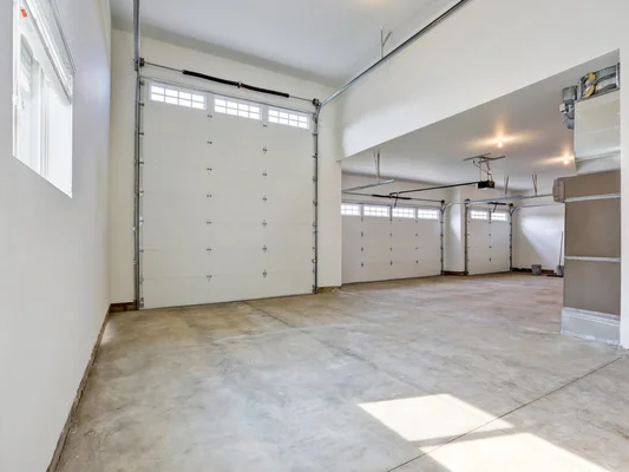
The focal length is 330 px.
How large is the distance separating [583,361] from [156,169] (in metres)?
5.92

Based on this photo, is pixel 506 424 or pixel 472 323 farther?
pixel 472 323

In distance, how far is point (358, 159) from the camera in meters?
7.44

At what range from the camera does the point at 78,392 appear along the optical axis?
2.17m

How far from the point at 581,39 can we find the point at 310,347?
4.07 metres

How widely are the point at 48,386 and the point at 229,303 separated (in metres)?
4.34

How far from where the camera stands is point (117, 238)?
4981mm

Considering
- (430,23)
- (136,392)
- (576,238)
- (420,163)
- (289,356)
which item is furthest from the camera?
(420,163)

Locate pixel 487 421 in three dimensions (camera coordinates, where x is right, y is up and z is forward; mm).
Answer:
(1025, -1100, 1953)

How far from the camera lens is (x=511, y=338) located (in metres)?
3.69

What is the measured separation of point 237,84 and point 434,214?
25.7 feet

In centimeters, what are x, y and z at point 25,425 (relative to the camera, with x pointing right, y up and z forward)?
(-102, -67, 113)

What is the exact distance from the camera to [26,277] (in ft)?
3.87

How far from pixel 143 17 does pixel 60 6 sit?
3708mm

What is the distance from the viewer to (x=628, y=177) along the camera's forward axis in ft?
10.2

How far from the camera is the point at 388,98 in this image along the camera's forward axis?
5483 mm

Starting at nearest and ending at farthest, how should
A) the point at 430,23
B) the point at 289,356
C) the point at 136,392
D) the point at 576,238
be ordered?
1. the point at 136,392
2. the point at 289,356
3. the point at 576,238
4. the point at 430,23

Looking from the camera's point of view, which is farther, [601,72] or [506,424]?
[601,72]

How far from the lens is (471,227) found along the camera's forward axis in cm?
1133

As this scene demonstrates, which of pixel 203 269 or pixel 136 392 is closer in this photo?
pixel 136 392

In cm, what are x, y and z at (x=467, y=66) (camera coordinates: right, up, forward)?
(195, 216, 420)

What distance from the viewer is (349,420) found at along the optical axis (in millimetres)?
1955

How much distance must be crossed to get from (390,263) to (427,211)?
2.48 m
